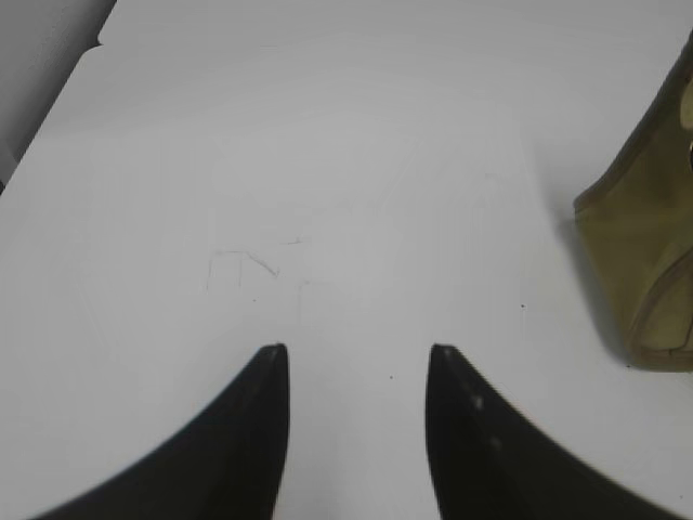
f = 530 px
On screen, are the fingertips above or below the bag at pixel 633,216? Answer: below
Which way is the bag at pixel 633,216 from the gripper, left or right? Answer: right
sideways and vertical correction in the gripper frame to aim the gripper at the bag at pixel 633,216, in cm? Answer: 20.5 to the right, 4.7 down
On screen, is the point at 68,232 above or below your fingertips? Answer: above
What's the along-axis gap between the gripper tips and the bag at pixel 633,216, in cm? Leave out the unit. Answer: 27.5
